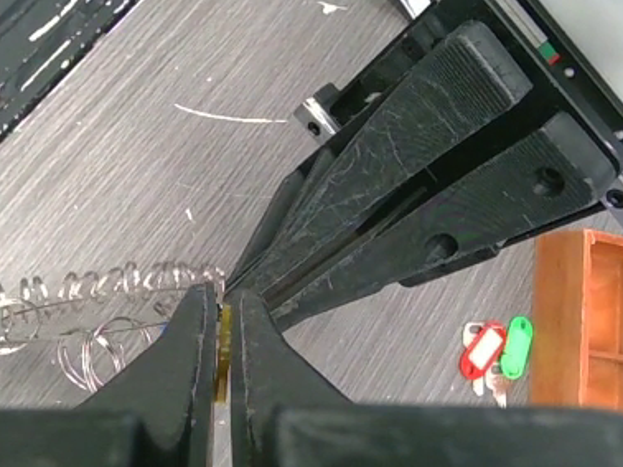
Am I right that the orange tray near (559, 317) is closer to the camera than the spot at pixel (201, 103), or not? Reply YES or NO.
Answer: NO
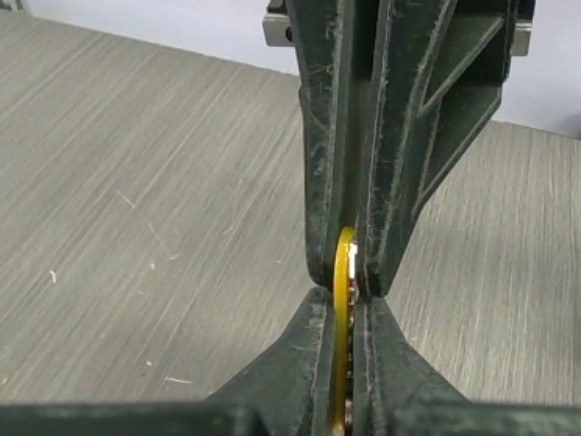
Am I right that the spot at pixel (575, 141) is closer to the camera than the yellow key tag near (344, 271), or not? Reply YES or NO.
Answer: NO
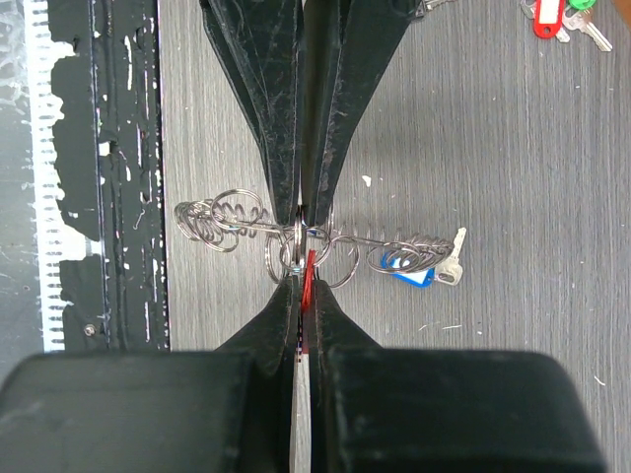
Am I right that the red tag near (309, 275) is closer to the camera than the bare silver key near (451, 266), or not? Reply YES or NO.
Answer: YES
